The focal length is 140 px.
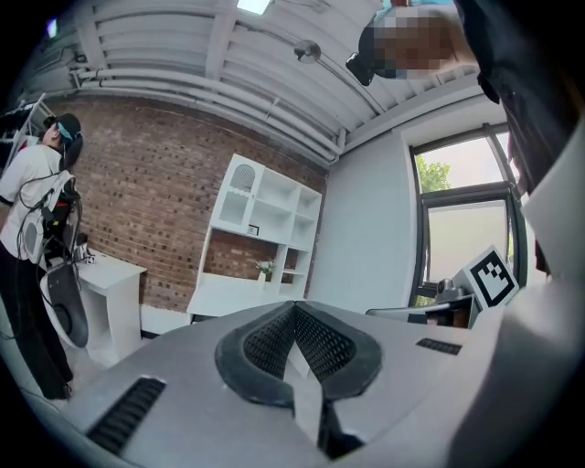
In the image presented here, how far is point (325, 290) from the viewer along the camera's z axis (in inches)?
61.65

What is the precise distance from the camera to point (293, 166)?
172.3cm

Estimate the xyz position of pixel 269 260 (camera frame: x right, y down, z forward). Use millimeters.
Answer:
(-272, 317, 1506)

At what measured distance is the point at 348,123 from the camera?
4.836ft

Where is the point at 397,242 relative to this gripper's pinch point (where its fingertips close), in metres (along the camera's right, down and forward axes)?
(0.886, 0.034, 0.918)

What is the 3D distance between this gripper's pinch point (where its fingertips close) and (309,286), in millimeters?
1839

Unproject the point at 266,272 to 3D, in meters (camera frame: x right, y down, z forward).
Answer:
(-0.264, 0.393, 1.300)

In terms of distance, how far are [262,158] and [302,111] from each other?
82.7 cm

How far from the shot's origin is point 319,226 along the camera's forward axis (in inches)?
75.45

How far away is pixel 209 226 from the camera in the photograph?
0.956 m

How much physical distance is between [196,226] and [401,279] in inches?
72.47

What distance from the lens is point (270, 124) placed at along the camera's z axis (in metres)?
1.347

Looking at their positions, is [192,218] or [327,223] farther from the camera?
[327,223]

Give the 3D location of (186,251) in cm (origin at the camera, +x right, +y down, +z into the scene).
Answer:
(-100.0, 17.9, 108.8)

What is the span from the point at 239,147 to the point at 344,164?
1.408 meters

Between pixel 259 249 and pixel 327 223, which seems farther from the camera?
pixel 327 223

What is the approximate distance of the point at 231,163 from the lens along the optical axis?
1.036 m

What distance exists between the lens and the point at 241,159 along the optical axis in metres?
1.077

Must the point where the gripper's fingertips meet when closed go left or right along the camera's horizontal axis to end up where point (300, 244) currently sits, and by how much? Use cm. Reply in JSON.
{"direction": "right", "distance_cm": 6.8}

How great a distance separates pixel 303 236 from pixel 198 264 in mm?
1127

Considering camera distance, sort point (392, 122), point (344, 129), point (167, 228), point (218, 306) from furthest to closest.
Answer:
1. point (344, 129)
2. point (392, 122)
3. point (167, 228)
4. point (218, 306)

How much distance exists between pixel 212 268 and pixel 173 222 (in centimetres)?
57.1

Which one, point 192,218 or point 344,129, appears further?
point 344,129

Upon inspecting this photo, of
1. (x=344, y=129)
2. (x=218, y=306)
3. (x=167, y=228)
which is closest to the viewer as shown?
(x=218, y=306)

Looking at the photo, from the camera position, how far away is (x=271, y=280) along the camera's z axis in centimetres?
139.8

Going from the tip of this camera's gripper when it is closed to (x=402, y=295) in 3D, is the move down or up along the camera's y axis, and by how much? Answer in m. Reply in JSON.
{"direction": "down", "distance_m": 0.442}

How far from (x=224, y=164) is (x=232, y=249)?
35.91 inches
